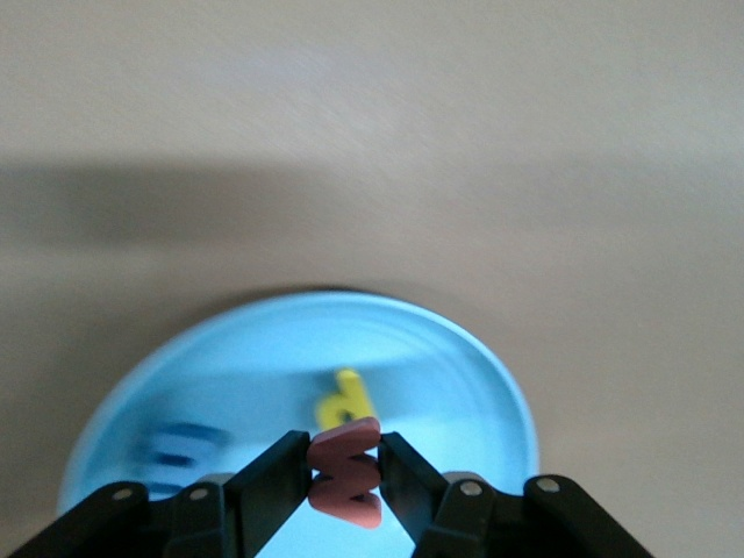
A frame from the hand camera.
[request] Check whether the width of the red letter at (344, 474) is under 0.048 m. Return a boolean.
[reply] True
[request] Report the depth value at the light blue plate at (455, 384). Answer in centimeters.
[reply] 21.1
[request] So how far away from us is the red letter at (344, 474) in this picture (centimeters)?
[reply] 14.2
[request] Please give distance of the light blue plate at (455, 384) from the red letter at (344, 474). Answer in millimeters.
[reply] 84
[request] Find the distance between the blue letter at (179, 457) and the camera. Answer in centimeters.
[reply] 18.8
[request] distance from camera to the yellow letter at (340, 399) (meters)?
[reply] 0.196
